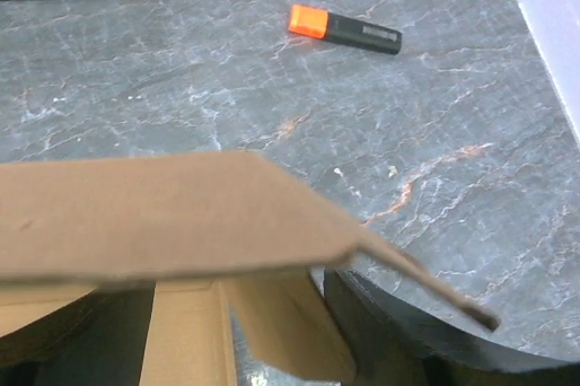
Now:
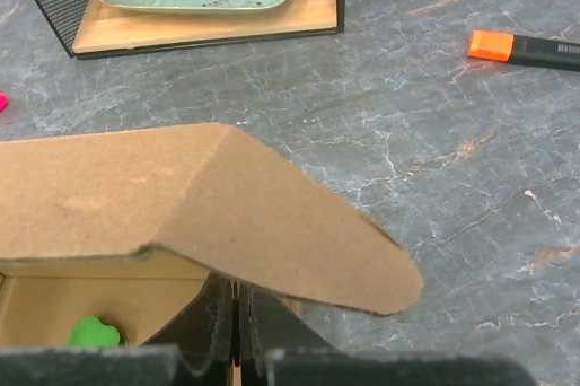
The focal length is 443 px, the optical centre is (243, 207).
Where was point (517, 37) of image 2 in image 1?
[330, 15]
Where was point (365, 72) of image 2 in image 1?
[191, 43]
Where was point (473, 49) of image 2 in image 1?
[293, 24]
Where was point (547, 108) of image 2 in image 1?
[354, 88]
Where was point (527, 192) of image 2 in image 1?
[336, 170]
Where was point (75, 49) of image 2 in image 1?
out of view
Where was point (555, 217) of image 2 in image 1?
[357, 192]
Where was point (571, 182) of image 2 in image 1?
[370, 159]
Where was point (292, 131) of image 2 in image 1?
[117, 109]
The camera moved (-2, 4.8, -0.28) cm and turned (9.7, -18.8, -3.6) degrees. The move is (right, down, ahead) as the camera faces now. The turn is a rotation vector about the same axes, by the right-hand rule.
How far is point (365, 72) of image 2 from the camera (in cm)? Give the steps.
Match in image 1: (191, 43)
Lens distortion: small
With the camera's turn undone = (191, 43) rotated by (-9.7, 18.8, 3.6) degrees = (345, 124)
Parallax in y = 124 - 72 = 52 px
Pixels from centre = 124 - 207 = -83 px
Depth = (focal length * move down - pixels from centre * move ahead) / parallax = (443 * 4.8 - (-83) * (-0.28)) / 52 = (2126.4 - 23.24) / 52 = 2103.16 / 52 = 40.4 cm
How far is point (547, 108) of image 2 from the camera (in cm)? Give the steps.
Match in image 1: (354, 88)
Lens distortion: small
With the camera's turn undone = (354, 88) rotated by (-9.7, 18.8, 3.6) degrees = (529, 167)
Parallax in y = 167 - 108 = 59 px
Pixels from centre = 167 - 207 = -40 px
Depth = (focal length * move down - pixels from centre * move ahead) / parallax = (443 * 4.8 - (-40) * (-0.28)) / 59 = (2126.4 - 11.2) / 59 = 2115.2 / 59 = 35.9 cm
